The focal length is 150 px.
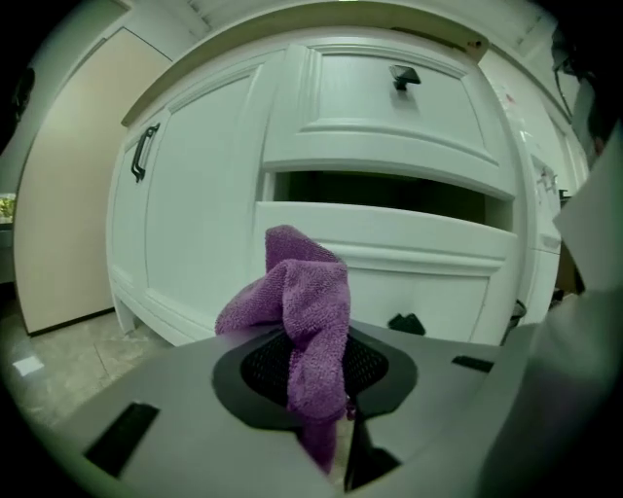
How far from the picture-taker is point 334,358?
0.220ft

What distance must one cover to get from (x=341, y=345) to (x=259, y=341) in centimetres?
4.4

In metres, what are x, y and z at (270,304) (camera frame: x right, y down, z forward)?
(-0.026, 0.035, 0.086)

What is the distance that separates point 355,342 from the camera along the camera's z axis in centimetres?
6.9

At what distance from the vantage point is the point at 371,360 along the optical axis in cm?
6.1

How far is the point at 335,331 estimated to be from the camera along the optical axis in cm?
7.4

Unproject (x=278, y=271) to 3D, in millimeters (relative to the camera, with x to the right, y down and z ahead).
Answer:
(-21, 14, 89)

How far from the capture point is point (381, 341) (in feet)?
0.208

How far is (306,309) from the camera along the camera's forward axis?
3.09 inches

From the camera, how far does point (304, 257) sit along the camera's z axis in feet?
0.343

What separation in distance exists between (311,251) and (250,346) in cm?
7.0

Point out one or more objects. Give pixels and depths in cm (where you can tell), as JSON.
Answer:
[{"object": "cloth", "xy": [304, 320], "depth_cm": 7.7}, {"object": "cabinet door handle", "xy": [142, 152]}, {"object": "part-open drawer", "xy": [389, 243]}]

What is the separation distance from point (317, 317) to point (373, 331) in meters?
0.034

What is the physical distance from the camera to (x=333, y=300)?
80 mm
